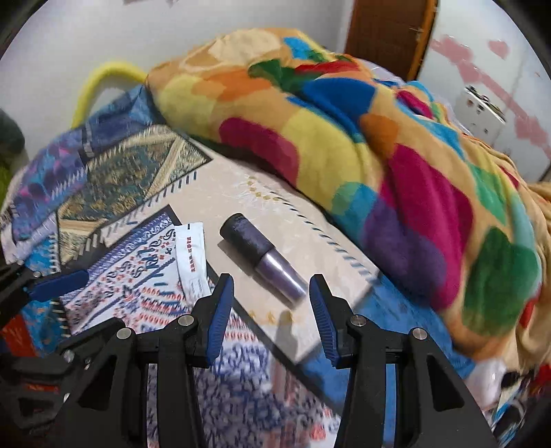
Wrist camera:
Checking the spot at <323, 115> against the spot at <385, 225>, the one with less depth is the spot at <385, 225>.
The z-distance from the camera to the spot at <432, 274> is 17.8 centimetres.
From the spot at <432, 274> to the spot at <323, 115> it is 25.3 centimetres.
In this image, the depth of the spot at <275, 101> is roughly 27.9 centimetres.
